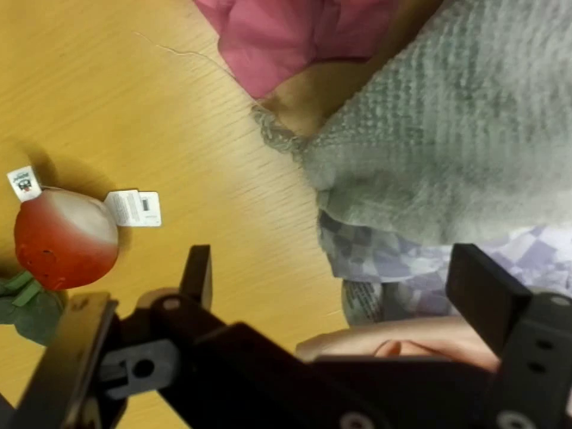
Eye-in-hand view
Prompt: Does the spot at pixel 171,227 sit beyond the 0.8m mark from the camera? (Y/N)
Response: N.

Prompt: Identify the one closer to the camera: the spot at pixel 407,392 or the spot at pixel 146,248.
Response: The spot at pixel 407,392.

Prompt: Hey, which is nearer the camera, the spot at pixel 444,387 or the spot at pixel 465,271?
Response: The spot at pixel 444,387.

Prompt: Tell me how far into the scene the spot at pixel 84,100 sits, measured from the camera.
Response: 0.336m.

